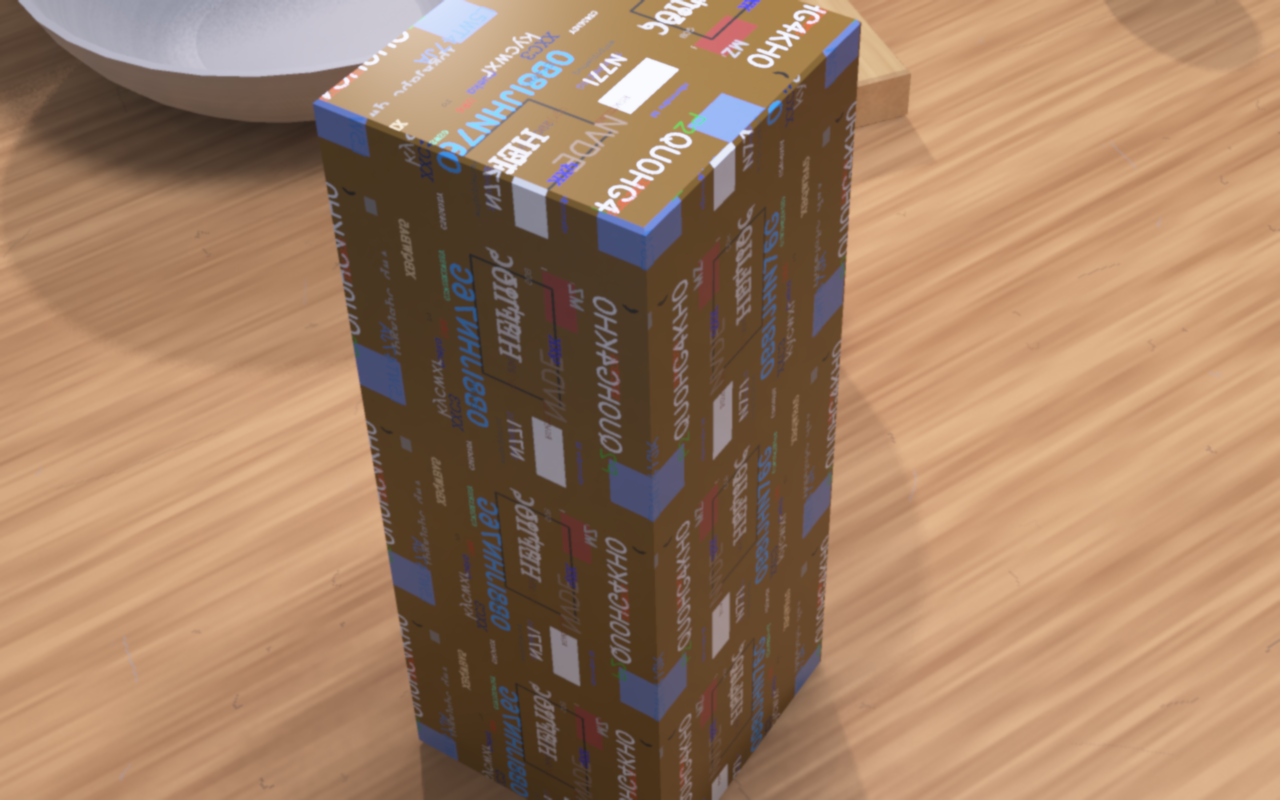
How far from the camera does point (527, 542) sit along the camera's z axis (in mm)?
388

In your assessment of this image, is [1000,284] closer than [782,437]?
No

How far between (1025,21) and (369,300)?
1.233ft

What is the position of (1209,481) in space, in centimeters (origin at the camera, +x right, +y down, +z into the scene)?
(14.9, 2.1, 52.3)

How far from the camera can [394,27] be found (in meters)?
0.678

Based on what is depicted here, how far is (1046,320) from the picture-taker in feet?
1.868

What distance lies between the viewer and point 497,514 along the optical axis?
15.28 inches

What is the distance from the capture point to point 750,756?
46.3 cm

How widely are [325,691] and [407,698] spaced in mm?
20

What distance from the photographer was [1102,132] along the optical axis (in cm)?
63.3

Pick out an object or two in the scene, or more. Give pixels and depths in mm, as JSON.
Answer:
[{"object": "box", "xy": [601, 371], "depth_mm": 342}]

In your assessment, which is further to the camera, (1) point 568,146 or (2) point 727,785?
(2) point 727,785

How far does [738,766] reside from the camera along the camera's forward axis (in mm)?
457

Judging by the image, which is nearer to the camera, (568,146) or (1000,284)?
(568,146)

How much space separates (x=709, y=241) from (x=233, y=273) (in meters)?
0.290

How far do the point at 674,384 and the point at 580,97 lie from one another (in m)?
0.052

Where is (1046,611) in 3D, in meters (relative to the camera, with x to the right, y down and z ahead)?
(0.100, 0.052, 0.492)

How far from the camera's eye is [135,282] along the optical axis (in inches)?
23.25
